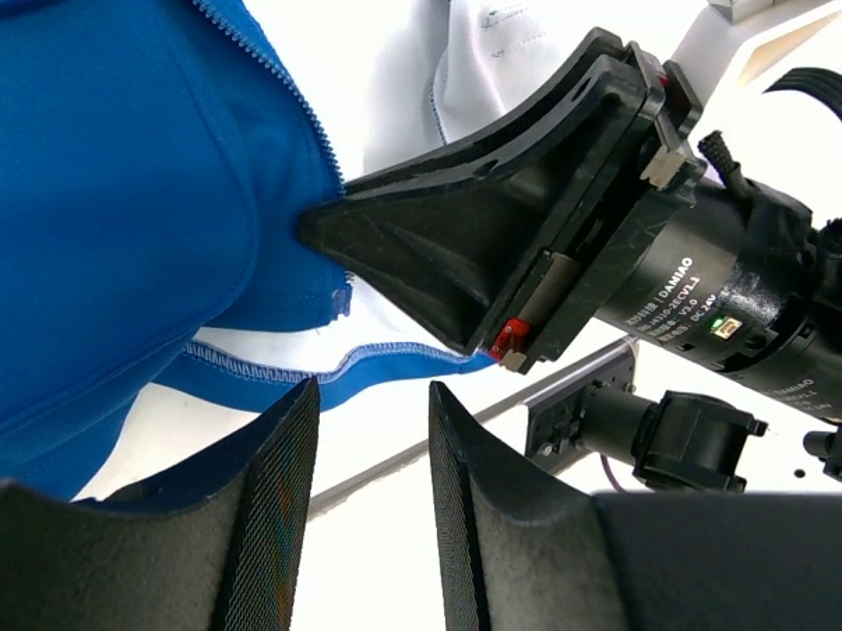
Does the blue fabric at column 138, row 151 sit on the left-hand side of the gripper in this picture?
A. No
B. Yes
B

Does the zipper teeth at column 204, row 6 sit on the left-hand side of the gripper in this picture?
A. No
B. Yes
B

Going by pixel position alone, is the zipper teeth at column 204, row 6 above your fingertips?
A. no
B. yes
B

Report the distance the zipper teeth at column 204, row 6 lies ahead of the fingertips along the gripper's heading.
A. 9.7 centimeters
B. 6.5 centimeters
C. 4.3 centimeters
A

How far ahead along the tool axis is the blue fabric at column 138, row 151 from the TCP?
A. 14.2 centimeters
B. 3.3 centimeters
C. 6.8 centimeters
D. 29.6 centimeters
C

